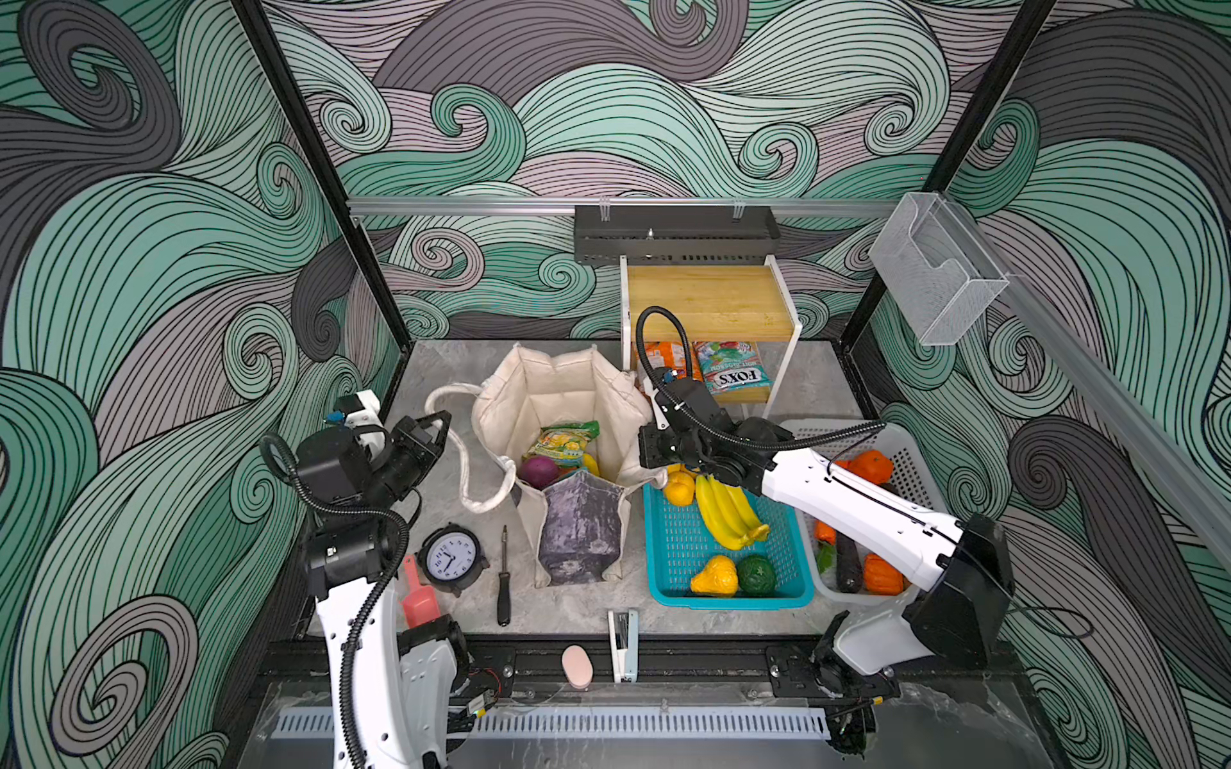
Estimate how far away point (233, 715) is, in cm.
70.5
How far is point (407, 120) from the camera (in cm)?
84.8
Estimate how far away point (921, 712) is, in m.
0.718
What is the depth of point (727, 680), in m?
0.749
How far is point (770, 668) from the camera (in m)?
0.748
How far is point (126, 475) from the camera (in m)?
0.549
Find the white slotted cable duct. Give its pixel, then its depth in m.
(602, 722), 0.715 m
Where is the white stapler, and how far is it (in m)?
(624, 625), 0.771 m
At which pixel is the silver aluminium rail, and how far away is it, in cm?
(867, 207), 96.5 cm
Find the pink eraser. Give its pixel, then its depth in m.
(576, 664), 0.743 m
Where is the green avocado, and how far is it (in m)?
(756, 575), 0.798 m
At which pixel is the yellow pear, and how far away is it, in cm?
(719, 576), 79.3 cm
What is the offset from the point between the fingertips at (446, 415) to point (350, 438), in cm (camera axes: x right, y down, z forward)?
-3.9, 1.0, -19.2
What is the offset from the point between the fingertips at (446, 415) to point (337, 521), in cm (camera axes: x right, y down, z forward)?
-5.3, 10.0, -19.1
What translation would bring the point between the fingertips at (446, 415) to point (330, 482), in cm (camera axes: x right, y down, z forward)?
-4.6, 5.2, -21.5
